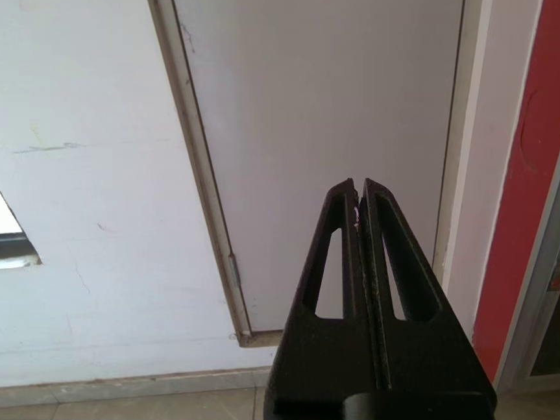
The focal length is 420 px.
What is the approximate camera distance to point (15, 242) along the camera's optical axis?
109.5 cm

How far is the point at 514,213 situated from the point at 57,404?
4.543 feet

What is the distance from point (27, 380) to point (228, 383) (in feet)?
1.99

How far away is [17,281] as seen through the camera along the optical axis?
1.12m

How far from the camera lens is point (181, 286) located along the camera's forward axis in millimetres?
1096

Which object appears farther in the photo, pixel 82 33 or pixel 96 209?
pixel 96 209

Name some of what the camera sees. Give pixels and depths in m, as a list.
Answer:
- white door (320, 102): 0.829 m

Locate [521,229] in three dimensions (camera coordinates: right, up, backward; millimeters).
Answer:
(474, -38, -792)

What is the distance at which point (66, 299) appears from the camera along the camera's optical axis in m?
1.14

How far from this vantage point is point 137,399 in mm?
1307

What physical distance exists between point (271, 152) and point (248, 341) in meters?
0.59

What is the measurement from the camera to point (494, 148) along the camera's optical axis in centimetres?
81.2

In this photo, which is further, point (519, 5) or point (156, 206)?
point (156, 206)

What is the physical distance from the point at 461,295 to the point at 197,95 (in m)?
0.79

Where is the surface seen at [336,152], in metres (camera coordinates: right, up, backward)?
(0.119, 0.121, -0.887)

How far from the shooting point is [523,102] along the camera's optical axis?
2.449 ft

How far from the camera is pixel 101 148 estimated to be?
0.89 meters
